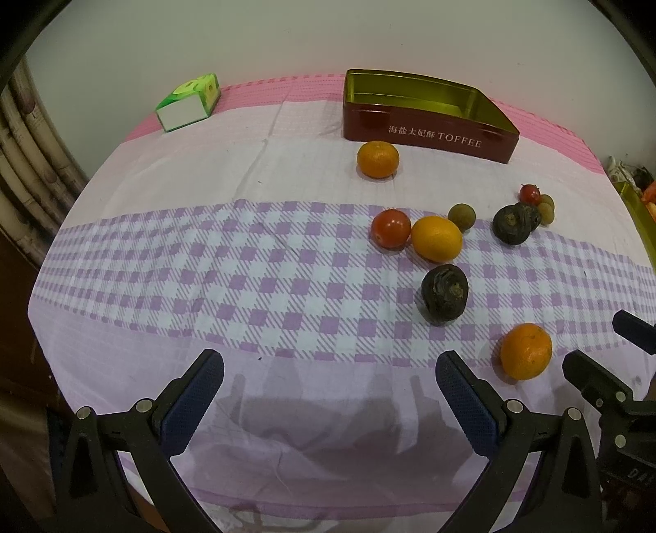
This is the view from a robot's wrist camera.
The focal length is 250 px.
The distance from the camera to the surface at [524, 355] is 12 cm.
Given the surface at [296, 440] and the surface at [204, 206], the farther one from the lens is the surface at [204, 206].
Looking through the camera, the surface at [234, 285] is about 18 cm away.
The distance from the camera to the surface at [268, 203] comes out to 22 cm.
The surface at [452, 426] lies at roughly 13 cm from the camera.
